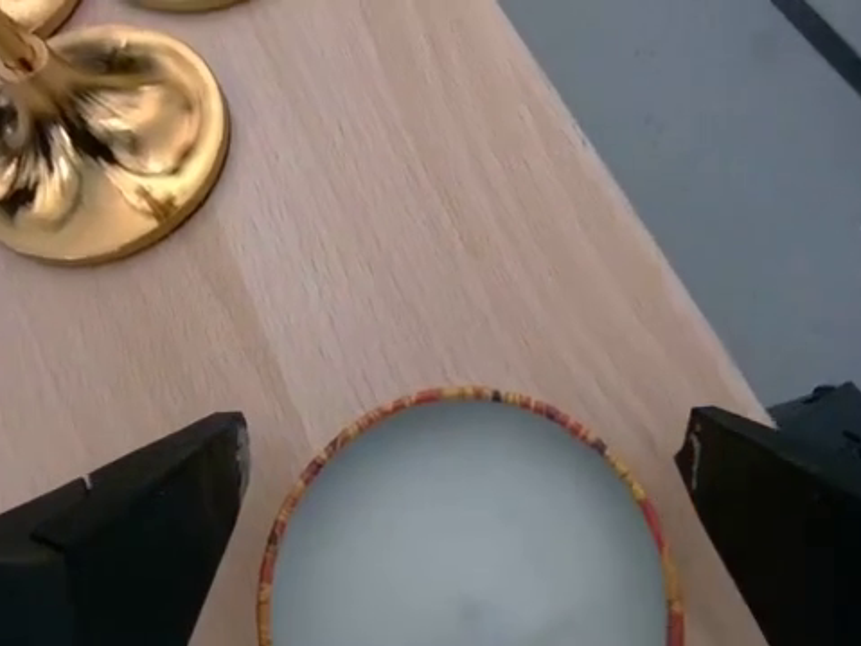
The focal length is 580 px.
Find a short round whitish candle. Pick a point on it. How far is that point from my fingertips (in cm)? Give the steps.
Where the fingertips would meet: pixel (463, 429), depth ≈ 10.9 cm
Short round whitish candle: pixel (468, 522), depth ≈ 8.5 cm
Ahead = object depth - fingertip depth = 8.5 - 10.9 = -2.4 cm
Right of the fingertips ≈ -0.2 cm
Down from the fingertips ≈ 1.0 cm
Total distance = sqrt(ahead^2 + right^2 + down^2) = sqrt((-2.4)^2 + (-0.2)^2 + 1.0^2) = 2.6 cm
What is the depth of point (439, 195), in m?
0.141
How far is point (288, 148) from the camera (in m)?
0.147
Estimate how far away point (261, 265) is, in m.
0.137
